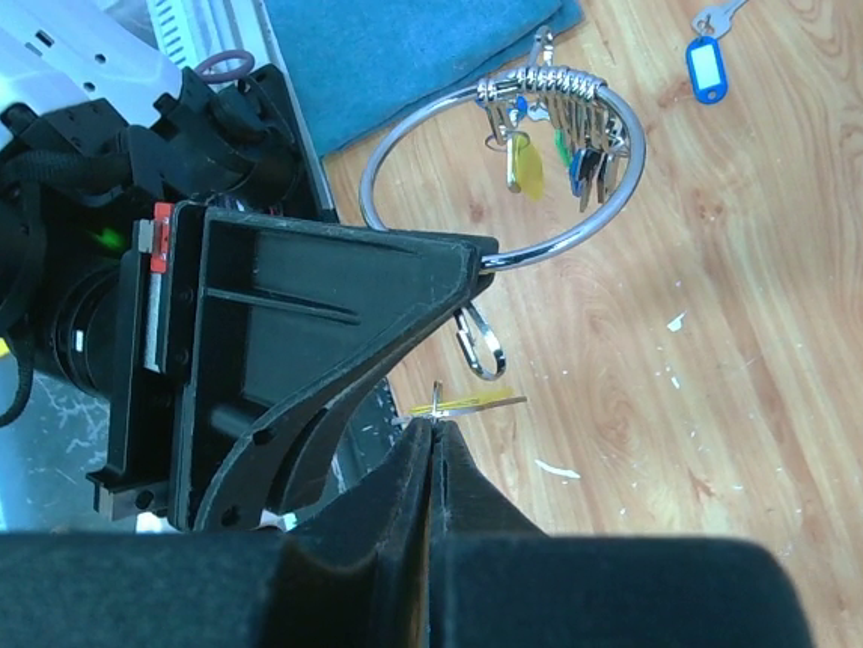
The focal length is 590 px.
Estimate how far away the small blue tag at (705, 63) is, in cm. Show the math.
Physical size: about 4.9 cm
Endpoints: (700, 36), (713, 103)
Size in pixels = sqrt((713 - 700)^2 + (103 - 36)^2) = 68 px
Depth = focal length * physical size / size in pixels = 590 * 4.9 / 68 = 42.5 cm
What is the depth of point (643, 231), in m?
0.427
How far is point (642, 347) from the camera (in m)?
0.425
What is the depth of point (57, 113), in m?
0.244
